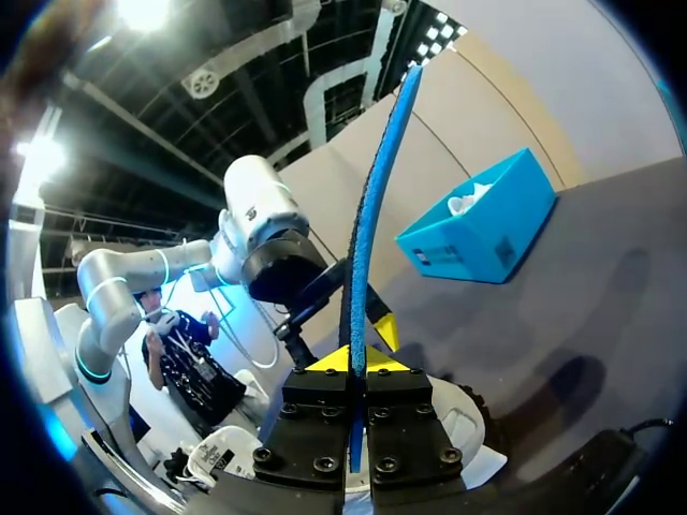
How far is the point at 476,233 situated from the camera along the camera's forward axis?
0.32 metres

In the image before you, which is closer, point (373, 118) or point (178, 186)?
point (373, 118)

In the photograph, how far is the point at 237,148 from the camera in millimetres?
4262

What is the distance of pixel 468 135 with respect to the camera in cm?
159.7

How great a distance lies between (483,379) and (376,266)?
67.68 inches

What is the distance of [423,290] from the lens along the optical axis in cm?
57.8

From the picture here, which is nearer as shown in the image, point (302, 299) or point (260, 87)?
point (302, 299)

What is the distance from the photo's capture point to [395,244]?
1.94 meters

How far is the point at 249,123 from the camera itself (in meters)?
3.83

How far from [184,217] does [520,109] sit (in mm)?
6550

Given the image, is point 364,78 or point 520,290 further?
point 364,78

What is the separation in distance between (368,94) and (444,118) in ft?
14.63

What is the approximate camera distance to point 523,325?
22.5 centimetres

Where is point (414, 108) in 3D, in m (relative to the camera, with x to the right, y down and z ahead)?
(0.523, -1.445, 1.700)

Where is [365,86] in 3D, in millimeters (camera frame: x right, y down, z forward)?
(172, -4502, 4432)

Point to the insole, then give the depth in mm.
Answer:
(370, 215), 87 mm

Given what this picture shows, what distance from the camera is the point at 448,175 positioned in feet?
5.93

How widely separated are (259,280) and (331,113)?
6.14m
